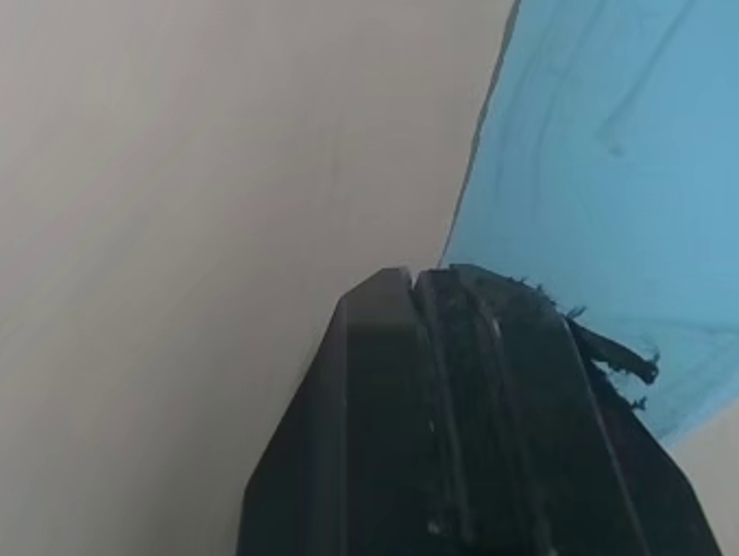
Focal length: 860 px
### Compute the depth of pixel (628, 66) in camera coordinates. A rough figure will do. Tell me briefly.
I'd estimate 0.10 m.

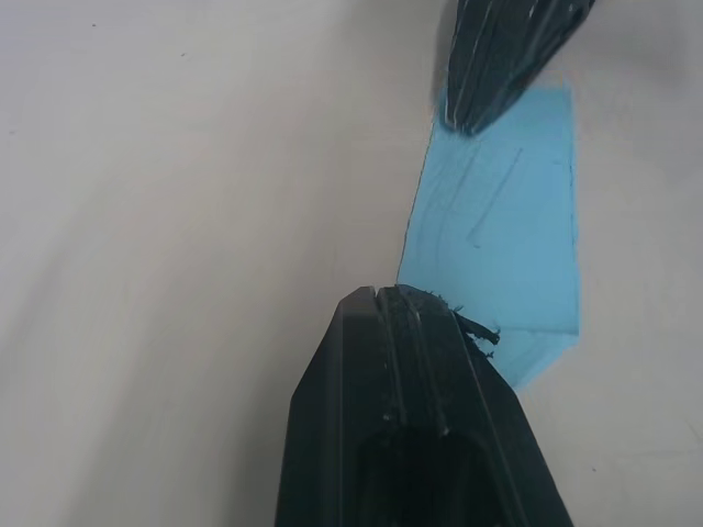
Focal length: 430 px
### Compute the depth of pixel (131, 391) in camera coordinates. A rough figure will do. Tell me briefly.
I'd estimate 0.10 m.

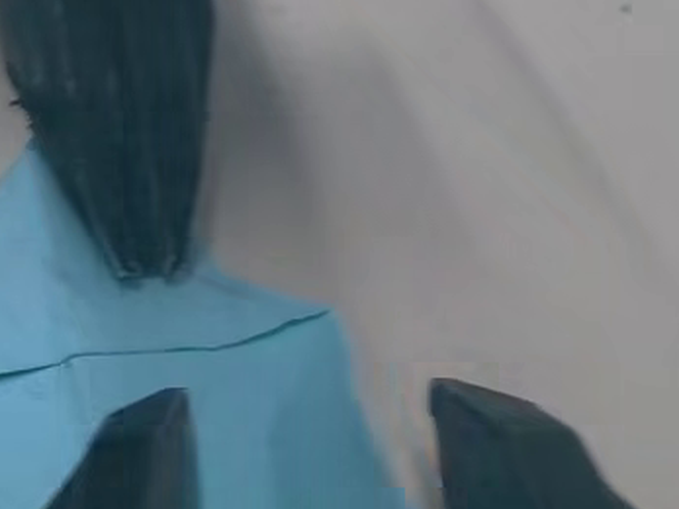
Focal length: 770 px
### Compute the depth of pixel (656, 353) in camera coordinates. A rough figure will do. Tell me briefly.
I'd estimate 0.13 m.

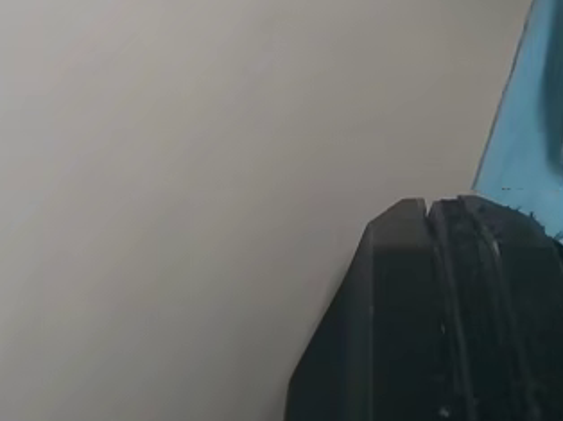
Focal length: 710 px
### Compute the depth of pixel (465, 226) in camera coordinates. A rough figure will do. Tell me briefly.
I'd estimate 0.07 m.

